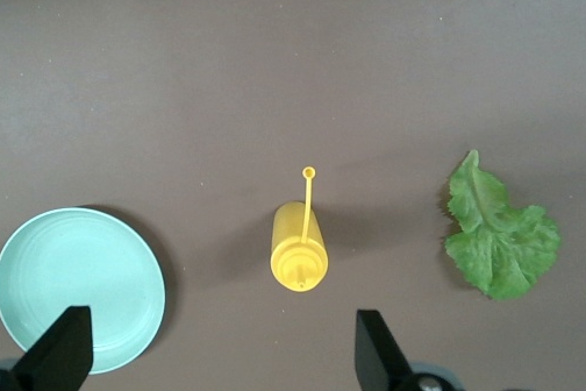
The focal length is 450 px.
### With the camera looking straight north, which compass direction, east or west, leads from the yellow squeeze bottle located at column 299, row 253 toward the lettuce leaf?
east

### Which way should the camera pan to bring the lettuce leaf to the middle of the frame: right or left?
right

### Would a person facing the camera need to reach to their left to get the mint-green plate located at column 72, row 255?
no

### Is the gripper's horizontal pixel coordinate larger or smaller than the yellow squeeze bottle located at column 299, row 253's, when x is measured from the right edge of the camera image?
larger

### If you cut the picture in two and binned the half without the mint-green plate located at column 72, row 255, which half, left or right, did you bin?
right

